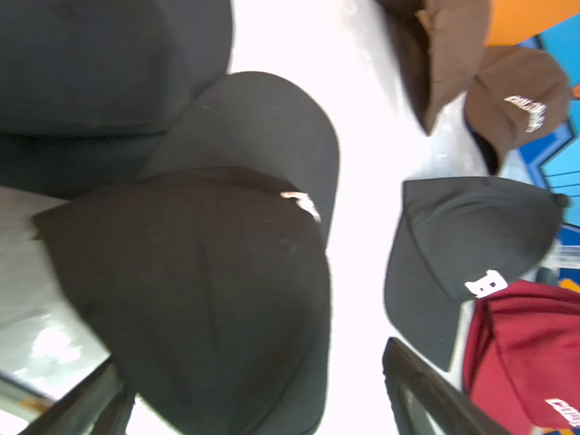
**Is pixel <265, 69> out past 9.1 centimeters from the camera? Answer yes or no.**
Yes

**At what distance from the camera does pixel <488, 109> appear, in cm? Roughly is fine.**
46 centimeters

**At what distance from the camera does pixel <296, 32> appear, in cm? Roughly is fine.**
25 centimeters

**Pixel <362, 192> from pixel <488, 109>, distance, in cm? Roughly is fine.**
34 centimeters

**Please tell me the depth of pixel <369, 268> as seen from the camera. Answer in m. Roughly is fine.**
0.29 meters

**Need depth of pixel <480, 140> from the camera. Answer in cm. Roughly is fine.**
48 centimeters

